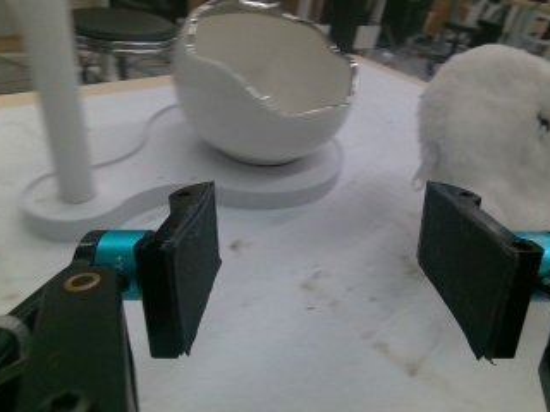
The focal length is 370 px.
| the toy at pixel (506,146)-pixel (24,114) closer to camera | toy at pixel (506,146) |
| pixel (372,155)-pixel (458,366) closer to camera | pixel (458,366) |
| pixel (274,364)-pixel (133,96) closer to camera | pixel (274,364) |
| pixel (253,256)-pixel (73,95) closer to camera | pixel (73,95) |
| real distance the toy at pixel (506,146) to pixel (274,364) (inches) | 7 |
